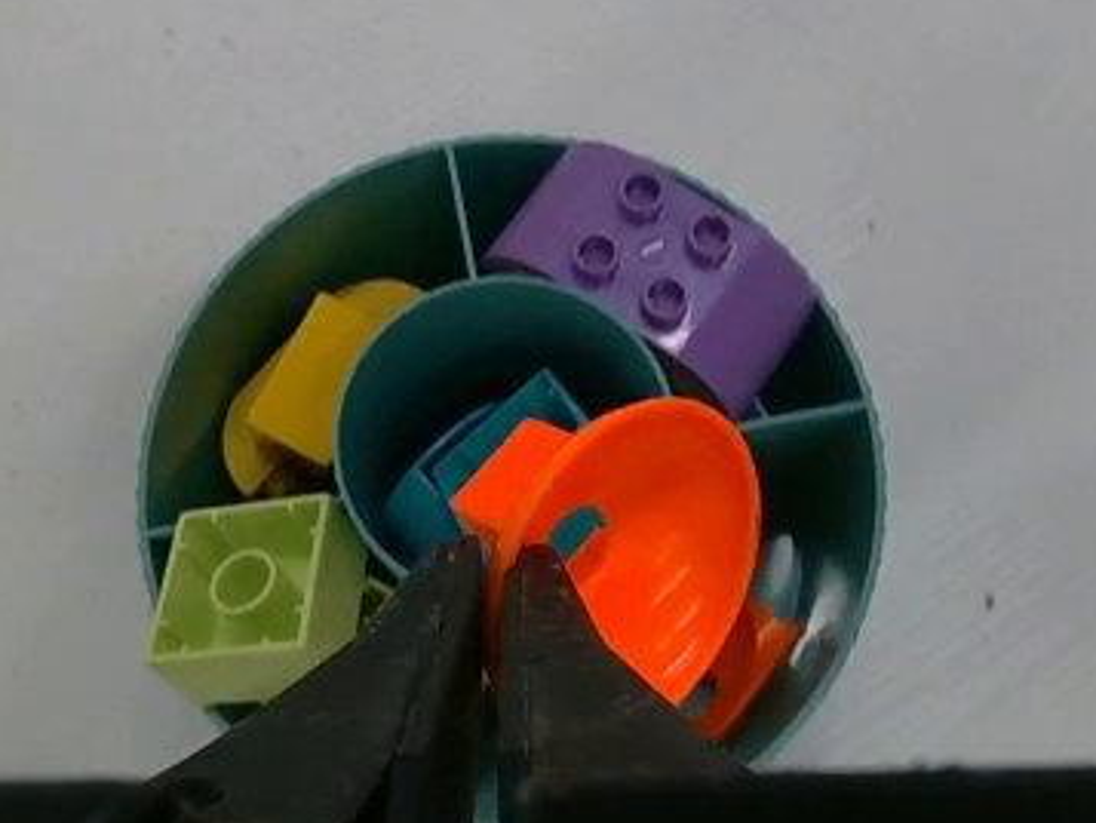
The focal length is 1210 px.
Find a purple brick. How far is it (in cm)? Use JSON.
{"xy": [612, 228], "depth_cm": 23.7}
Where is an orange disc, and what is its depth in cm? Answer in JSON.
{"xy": [655, 480], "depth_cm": 15.6}
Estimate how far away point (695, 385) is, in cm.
23.4
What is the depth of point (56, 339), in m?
0.348
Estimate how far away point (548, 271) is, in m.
0.235
